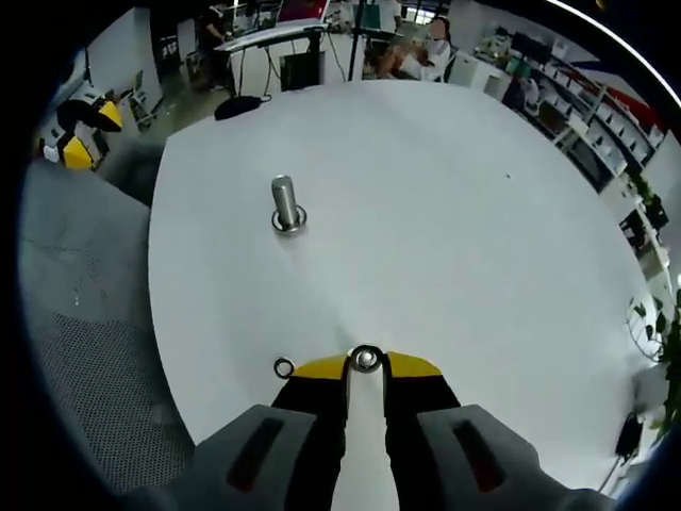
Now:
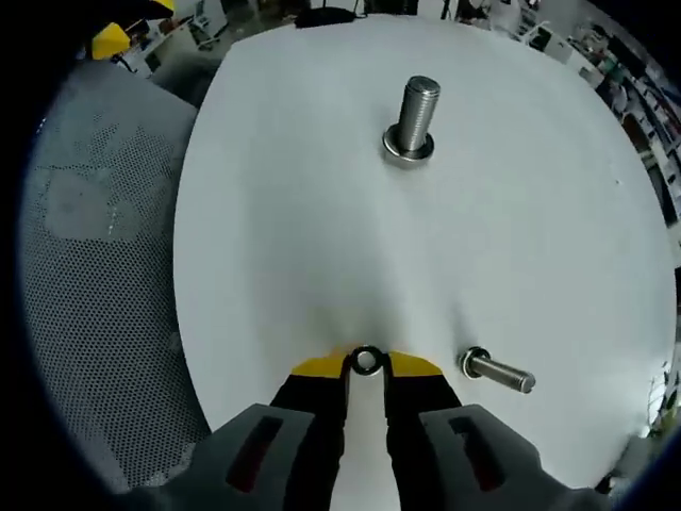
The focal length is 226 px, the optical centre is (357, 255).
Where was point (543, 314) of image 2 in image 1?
[426, 309]
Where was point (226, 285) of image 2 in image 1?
[191, 335]
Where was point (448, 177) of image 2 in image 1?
[323, 234]
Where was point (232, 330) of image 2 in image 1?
[200, 364]
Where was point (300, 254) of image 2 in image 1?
[234, 306]
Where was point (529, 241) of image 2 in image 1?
[397, 259]
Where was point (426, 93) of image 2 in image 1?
[283, 187]
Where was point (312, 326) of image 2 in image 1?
[248, 350]
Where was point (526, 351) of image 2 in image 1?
[418, 340]
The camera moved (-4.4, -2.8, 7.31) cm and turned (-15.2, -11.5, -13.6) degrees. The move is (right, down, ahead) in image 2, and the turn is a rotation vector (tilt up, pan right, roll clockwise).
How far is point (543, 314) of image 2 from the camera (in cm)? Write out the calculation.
Match in image 1: (426, 309)
Lens distortion: too large to triangulate
Depth by eye ≈ 12.5 cm
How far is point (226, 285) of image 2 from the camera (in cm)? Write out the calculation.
Match in image 1: (191, 335)
Lens distortion: too large to triangulate
Depth by eye ≈ 13.5 cm
